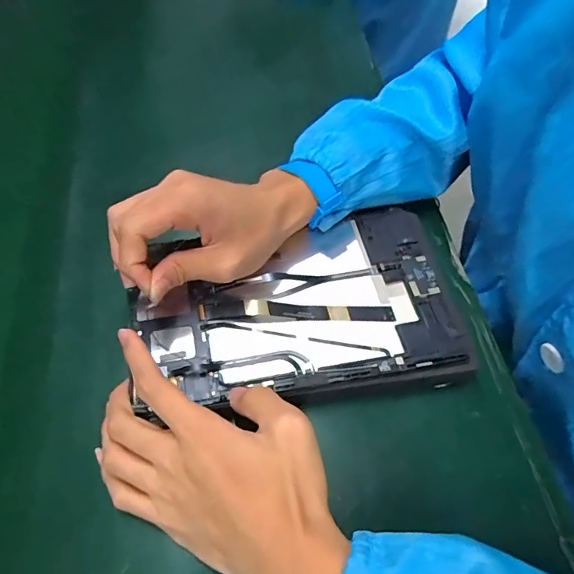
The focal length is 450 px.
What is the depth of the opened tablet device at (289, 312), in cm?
35.5
